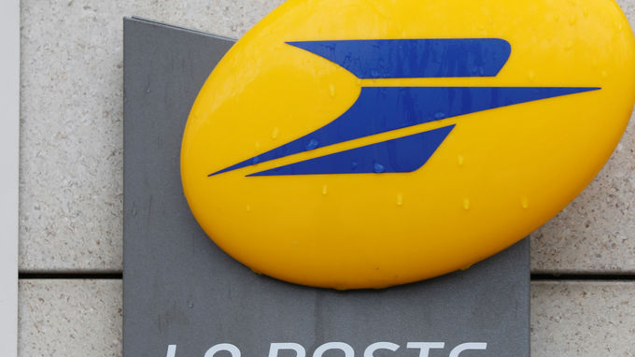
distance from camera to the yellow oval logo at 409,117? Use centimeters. 87.1 centimeters
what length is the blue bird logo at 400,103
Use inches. 15.7 inches
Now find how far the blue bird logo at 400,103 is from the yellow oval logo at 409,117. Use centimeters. 1.7 centimeters
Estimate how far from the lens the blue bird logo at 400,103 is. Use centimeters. 87.2 centimeters
